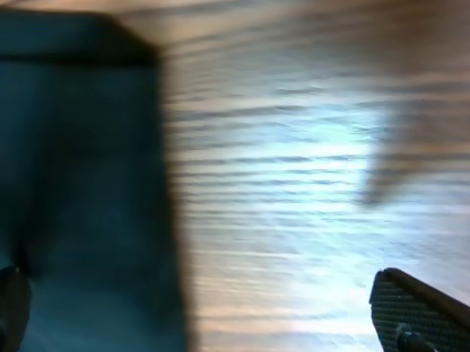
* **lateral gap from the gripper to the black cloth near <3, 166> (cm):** 7.0 to the left
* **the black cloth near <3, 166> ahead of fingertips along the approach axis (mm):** 44
